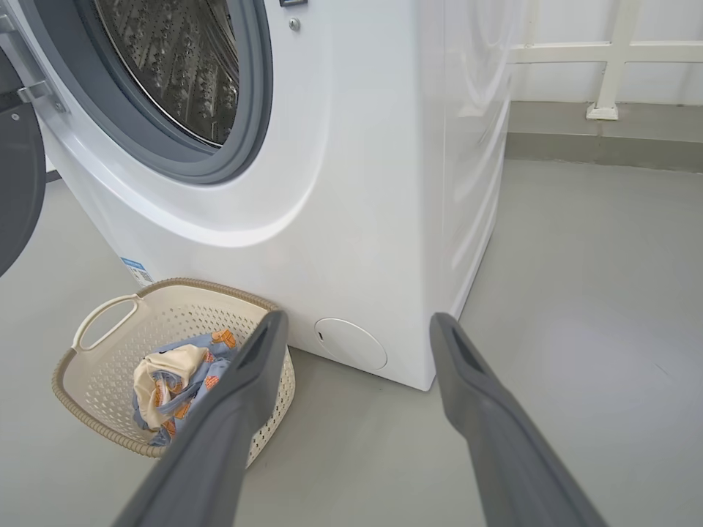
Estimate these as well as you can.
Which is nearer in depth, the spot at (303, 298) or the white railing located at (611, 66)? the spot at (303, 298)
Which is nearer in depth, the spot at (291, 30) or the spot at (297, 487)? the spot at (291, 30)
Which is nearer in depth, the basket located at (99, 366) or the spot at (22, 369)? the basket located at (99, 366)
Which is nearer in depth, the spot at (288, 454) or the spot at (64, 434)? the spot at (288, 454)
From this vantage point, how far off is the blue printed clothes located at (176, 380)? 18.3 inches
Between the white railing located at (611, 66) and the blue printed clothes located at (176, 380), what's the distance? 43.2 inches
